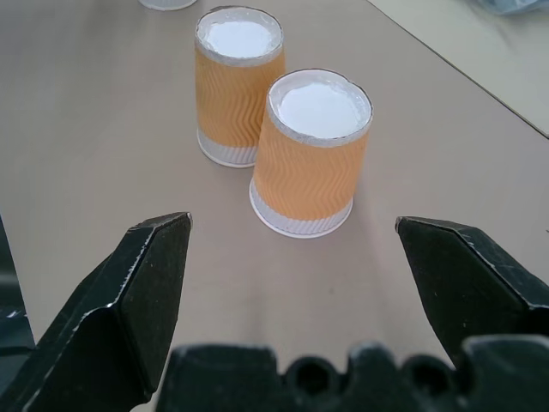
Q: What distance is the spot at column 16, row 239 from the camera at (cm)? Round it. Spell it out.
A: Twenty-one centimetres
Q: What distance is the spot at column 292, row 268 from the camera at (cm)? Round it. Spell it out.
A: Twenty-one centimetres
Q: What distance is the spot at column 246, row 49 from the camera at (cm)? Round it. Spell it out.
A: Twenty centimetres
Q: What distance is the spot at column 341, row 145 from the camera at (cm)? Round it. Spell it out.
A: Eighteen centimetres
